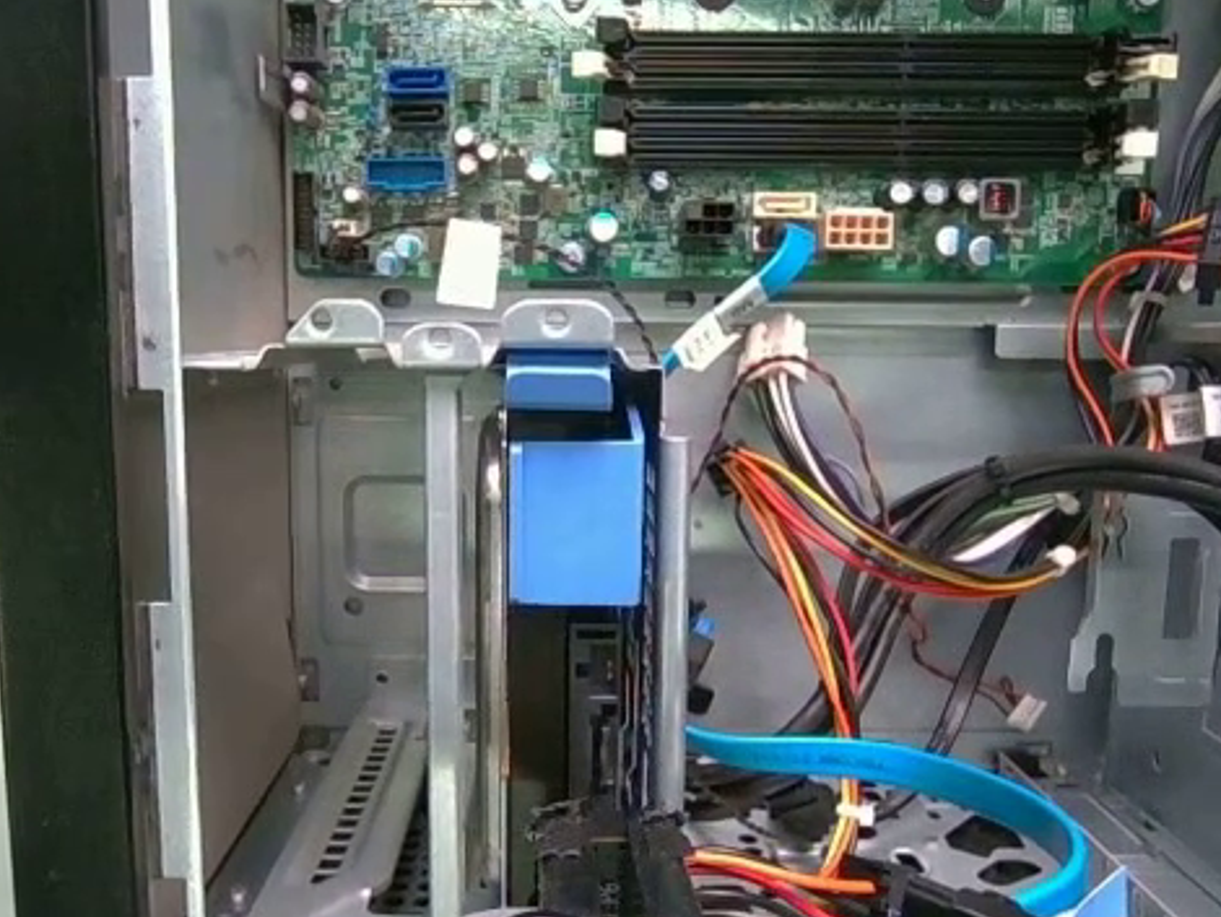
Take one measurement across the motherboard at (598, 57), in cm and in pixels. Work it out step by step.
Actual span ~ 24.0 cm
Endpoints: (284, 57), (1175, 57)
Apparent span = 1175 - 284 = 891 px
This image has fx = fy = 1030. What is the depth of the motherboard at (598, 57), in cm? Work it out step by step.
Distance from the camera = focal length * actual span / apparent span = 1030 * 24.0 / 891 = 27.7 cm
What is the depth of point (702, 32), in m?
0.284
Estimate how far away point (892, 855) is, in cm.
27.1
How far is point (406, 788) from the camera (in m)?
0.268
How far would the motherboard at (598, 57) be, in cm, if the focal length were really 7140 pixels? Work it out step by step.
Distance from the camera = focal length * actual span / apparent span = 7140 * 24.0 / 891 = 192.3 cm
